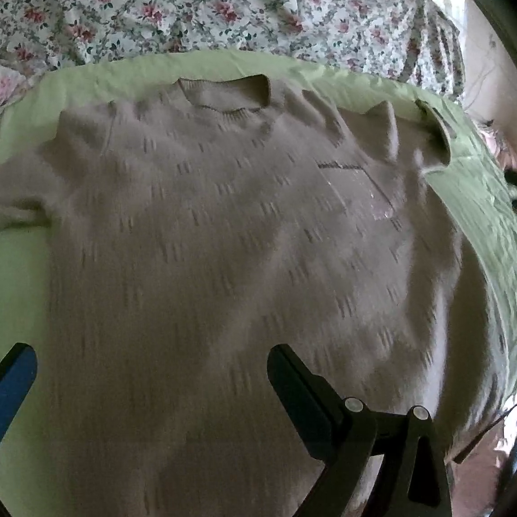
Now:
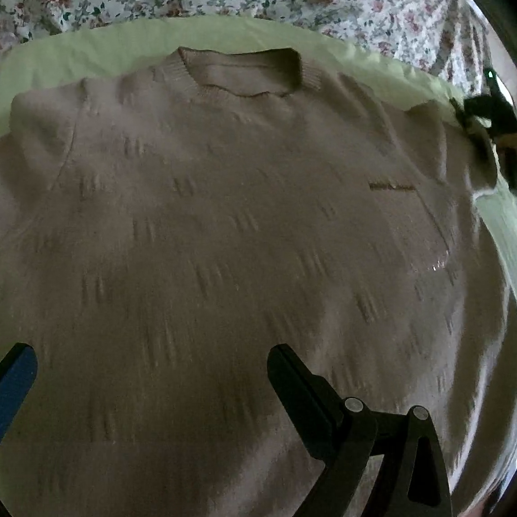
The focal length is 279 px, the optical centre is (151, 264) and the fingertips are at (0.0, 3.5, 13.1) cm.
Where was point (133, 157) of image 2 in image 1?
[149, 151]
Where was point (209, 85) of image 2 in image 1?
[201, 105]
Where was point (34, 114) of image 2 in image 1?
[79, 123]
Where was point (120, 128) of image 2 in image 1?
[140, 133]
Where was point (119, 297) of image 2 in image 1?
[144, 230]
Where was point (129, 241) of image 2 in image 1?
[149, 199]
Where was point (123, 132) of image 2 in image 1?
[142, 136]
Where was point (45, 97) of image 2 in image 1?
[86, 112]
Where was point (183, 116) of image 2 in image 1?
[182, 126]
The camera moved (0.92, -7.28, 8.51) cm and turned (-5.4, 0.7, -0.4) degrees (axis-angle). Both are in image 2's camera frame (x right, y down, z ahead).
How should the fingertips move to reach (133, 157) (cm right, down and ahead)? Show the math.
In image 1: (149, 151)
Lens distortion: too large to triangulate
Estimated depth ≈ 19.7 cm
Right of the camera ≈ -1.4 cm
Down from the camera ≈ -8.0 cm
From the fingertips = (right, down, depth) - fingertips = (-1.4, -8.0, 19.7) - (0.0, 3.5, 13.1) = (-1.4, -11.5, 6.6) cm
Between the fingers? no
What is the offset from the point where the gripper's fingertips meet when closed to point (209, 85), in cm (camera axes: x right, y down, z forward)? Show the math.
In image 1: (201, 105)
Lens distortion: large, but it has little effect on this depth
Corrected for the turn = (201, 105) rotated by (5.4, -0.7, 0.4) degrees = (202, 69)
Shift in y = 69 - 85 = -16 px
Pixels from centre = 69 - 264 = -195 px
Depth = (focal length · move down - pixels from centre · move ahead) / shift = (279 · (-7.28) - (-195) · 8.51) / (-16) = (-2031.12 - (-1659.45)) / (-16) = -371.67 / (-16) = 23.2 cm
Right of the camera ≈ 5.7 cm
Down from the camera ≈ -17.9 cm
From the fingertips = (right, down, depth) - fingertips = (5.7, -17.9, 23.2) - (0.0, 3.5, 13.1) = (5.7, -21.4, 10.1) cm
Between the fingers? no
